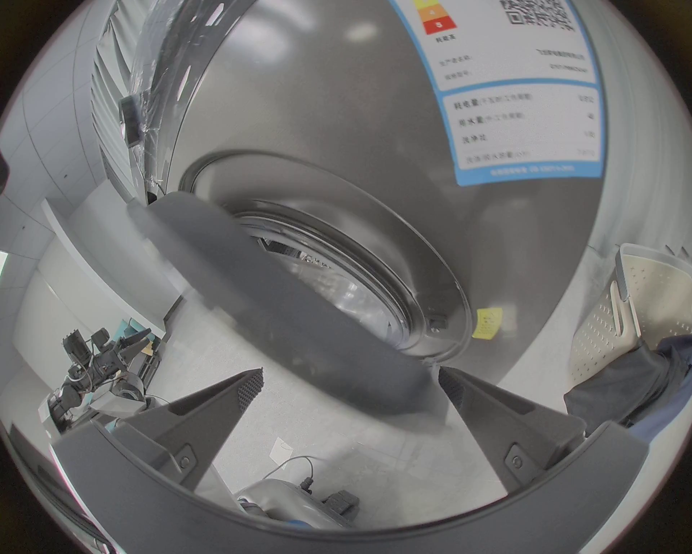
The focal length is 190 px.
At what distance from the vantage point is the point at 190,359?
1.279m

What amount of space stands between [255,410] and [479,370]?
3.031 feet

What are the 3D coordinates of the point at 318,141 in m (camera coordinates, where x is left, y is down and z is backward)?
(0.012, -0.060, -0.072)

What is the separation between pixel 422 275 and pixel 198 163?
7.44 inches

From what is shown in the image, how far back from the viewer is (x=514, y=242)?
7.0 cm

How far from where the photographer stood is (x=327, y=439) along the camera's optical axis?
0.512 meters

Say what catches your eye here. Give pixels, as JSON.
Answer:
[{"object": "basket", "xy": [649, 289]}]

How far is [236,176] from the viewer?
0.115 m

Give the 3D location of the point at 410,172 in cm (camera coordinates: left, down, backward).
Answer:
(-2.6, -4.3, -6.9)

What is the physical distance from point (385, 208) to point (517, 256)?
0.238ft

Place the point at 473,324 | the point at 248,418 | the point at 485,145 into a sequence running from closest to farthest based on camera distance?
the point at 485,145, the point at 473,324, the point at 248,418

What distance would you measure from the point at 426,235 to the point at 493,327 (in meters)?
0.103

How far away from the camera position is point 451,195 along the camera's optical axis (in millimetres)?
69

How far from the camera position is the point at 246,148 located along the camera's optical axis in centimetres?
8.7

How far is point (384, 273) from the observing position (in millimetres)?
145

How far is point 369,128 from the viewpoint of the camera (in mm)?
61

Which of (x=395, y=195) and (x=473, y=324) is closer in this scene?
(x=395, y=195)

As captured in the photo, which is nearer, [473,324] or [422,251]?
[422,251]
